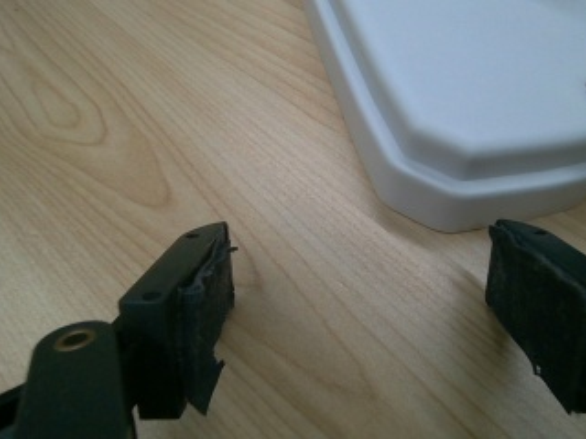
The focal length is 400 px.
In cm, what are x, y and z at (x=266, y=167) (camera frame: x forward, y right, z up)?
(13.0, -0.8, 1.7)

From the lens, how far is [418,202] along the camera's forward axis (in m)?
0.107

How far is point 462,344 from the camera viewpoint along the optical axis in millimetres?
98

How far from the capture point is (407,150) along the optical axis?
102mm

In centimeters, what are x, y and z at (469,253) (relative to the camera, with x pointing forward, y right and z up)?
(11.0, 5.1, -1.0)

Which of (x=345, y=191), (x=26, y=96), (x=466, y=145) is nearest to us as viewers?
(x=466, y=145)

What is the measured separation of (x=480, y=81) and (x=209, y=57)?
0.103m

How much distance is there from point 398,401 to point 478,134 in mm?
67

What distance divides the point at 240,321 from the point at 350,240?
0.123 feet

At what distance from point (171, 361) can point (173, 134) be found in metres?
0.093

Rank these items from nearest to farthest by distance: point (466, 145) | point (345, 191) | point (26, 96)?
1. point (466, 145)
2. point (345, 191)
3. point (26, 96)

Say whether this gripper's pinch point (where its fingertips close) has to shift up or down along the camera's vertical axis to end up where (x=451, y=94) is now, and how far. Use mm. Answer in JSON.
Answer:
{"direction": "up", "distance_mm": 39}

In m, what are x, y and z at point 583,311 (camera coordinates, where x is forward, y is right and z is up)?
(0.057, 0.045, -0.014)

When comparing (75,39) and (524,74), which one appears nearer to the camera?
(524,74)

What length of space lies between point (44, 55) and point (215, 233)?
130mm

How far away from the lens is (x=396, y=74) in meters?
0.107

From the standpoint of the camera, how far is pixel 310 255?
0.372 feet

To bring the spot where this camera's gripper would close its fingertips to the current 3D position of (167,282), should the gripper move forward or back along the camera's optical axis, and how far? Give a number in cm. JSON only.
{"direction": "back", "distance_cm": 4.3}

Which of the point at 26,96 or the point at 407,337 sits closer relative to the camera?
the point at 407,337

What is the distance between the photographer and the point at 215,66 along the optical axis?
0.508 feet

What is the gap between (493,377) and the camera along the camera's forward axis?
0.093 meters

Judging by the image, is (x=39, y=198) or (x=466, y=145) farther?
(x=39, y=198)

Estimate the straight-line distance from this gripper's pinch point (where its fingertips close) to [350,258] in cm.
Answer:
0.5

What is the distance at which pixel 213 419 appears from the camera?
9.4 centimetres

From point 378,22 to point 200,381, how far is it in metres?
0.109

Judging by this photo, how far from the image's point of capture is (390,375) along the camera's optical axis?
9.6 cm

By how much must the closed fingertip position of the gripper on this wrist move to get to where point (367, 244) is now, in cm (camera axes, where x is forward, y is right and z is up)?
(0.2, 0.3, -0.1)
